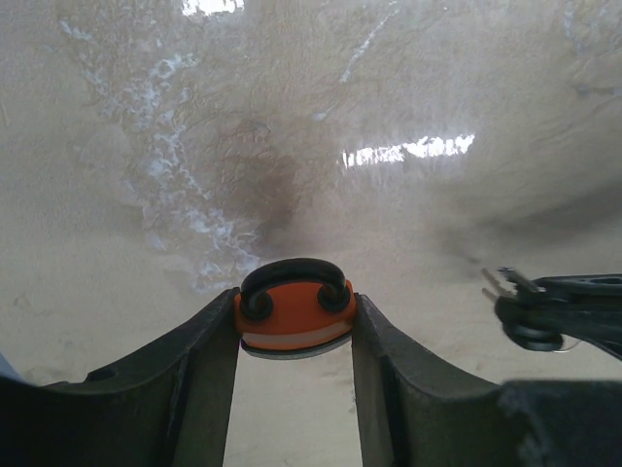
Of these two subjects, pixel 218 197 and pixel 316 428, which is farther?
pixel 316 428

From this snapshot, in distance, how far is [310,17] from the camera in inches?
5.56

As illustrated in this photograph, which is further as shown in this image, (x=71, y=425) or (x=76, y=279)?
(x=76, y=279)

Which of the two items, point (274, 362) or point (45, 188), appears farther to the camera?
point (274, 362)

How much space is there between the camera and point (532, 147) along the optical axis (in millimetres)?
174

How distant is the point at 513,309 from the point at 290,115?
12.4cm

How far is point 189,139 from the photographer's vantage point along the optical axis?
6.35 inches

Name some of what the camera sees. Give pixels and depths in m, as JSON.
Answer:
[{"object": "orange lock", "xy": [292, 311], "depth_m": 0.126}]

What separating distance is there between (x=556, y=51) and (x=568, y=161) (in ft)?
0.173

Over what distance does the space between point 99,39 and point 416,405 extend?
162 millimetres

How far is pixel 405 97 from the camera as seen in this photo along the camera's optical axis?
0.159m

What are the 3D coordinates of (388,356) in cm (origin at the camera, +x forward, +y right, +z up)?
(8.4, 1.6, -2.7)

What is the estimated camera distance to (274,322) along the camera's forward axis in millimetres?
124

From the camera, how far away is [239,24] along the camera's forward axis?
141 mm

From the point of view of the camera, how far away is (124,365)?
0.079m

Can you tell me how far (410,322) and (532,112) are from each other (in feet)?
0.418

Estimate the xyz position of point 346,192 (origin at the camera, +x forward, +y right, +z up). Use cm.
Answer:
(17.9, 1.4, 2.1)

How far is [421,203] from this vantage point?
0.607 ft
